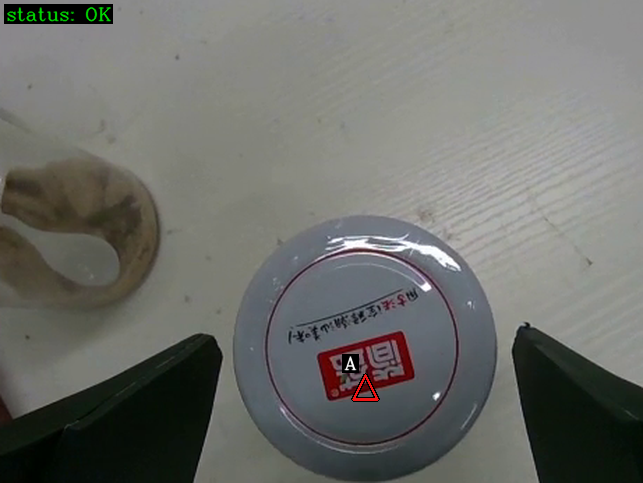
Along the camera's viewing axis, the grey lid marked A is 4.9 inches out.
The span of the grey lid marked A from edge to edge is 2.4 inches.
